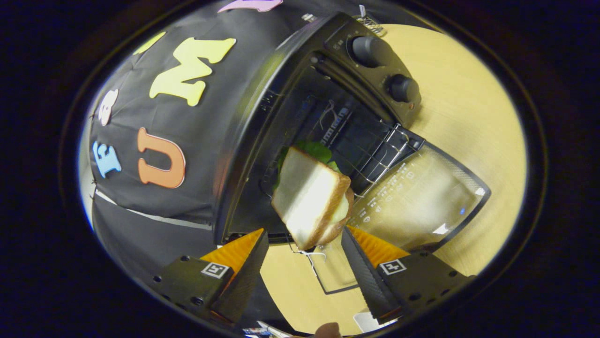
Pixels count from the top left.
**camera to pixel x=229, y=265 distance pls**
7.3 centimetres

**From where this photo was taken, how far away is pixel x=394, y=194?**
16.0 centimetres

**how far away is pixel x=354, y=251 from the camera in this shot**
10.4 centimetres

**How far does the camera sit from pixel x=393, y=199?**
16.0 centimetres

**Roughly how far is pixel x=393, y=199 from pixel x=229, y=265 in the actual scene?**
18.5 centimetres

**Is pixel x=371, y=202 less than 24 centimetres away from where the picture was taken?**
yes

